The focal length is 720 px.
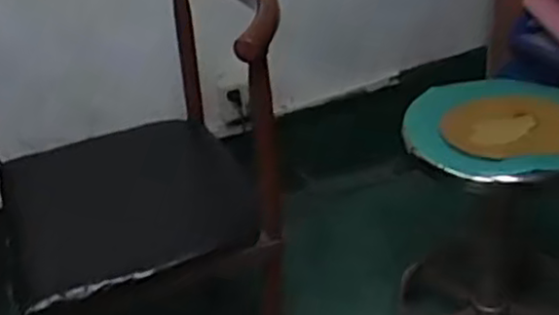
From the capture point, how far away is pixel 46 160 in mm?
1123

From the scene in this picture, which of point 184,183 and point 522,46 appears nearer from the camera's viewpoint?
point 184,183

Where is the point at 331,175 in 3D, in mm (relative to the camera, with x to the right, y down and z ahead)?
(102, 35, 1426)

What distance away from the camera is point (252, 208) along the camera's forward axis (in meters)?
1.30

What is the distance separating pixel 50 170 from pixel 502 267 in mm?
787

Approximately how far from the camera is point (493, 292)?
1.29 m

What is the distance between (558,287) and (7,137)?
1.04 m

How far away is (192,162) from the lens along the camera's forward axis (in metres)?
1.22

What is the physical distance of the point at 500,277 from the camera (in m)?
1.28

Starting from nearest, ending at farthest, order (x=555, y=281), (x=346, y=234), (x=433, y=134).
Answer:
(x=433, y=134) → (x=555, y=281) → (x=346, y=234)

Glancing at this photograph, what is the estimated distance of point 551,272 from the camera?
1.29m

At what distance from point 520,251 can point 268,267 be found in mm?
567

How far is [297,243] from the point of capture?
138.7 cm

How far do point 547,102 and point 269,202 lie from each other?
51.9cm

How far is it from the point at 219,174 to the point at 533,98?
52.1 cm

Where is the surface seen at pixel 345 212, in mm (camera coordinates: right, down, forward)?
(132, 110, 1461)

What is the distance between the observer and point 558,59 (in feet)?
4.67

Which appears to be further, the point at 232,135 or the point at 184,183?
the point at 232,135

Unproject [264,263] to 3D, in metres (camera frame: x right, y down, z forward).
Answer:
(-0.019, 0.135, 0.914)

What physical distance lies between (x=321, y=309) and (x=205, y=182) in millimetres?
297

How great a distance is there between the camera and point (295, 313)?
1224 millimetres

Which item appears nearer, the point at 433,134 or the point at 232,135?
the point at 433,134

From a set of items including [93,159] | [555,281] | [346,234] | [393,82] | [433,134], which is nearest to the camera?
[433,134]
